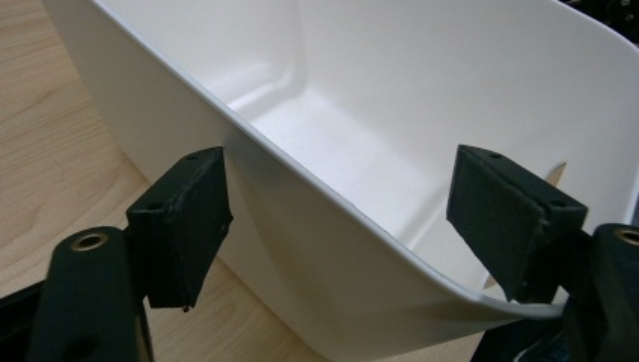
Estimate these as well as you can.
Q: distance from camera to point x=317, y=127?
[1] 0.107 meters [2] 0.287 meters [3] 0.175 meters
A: 2
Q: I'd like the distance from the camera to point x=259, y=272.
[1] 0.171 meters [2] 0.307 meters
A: 1
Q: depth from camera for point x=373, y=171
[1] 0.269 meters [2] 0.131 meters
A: 1
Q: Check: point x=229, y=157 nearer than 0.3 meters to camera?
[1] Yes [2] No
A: 1
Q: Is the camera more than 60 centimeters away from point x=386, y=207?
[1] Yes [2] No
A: 2
